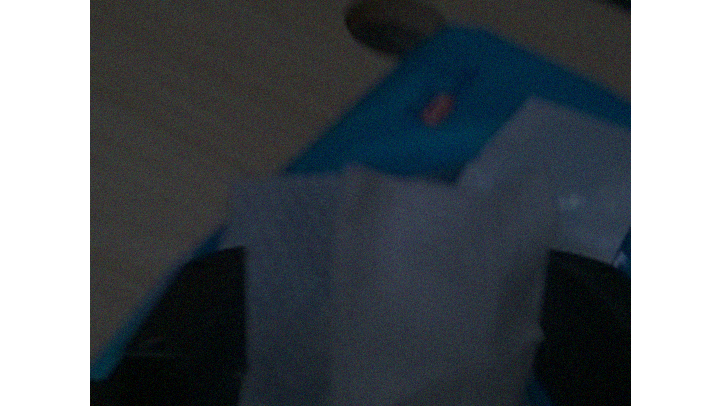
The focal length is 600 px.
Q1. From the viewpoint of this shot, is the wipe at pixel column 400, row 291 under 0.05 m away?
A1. no

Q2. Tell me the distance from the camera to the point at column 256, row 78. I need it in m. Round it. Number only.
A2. 0.26

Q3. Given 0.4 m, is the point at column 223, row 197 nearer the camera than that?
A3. yes

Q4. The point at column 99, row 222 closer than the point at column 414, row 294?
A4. no

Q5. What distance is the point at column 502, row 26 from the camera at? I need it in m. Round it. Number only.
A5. 0.30

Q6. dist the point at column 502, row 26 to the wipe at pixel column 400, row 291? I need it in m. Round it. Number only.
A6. 0.24

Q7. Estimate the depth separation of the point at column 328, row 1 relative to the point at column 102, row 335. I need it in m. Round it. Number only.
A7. 0.11

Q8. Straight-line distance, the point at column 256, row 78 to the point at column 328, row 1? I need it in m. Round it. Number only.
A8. 0.06

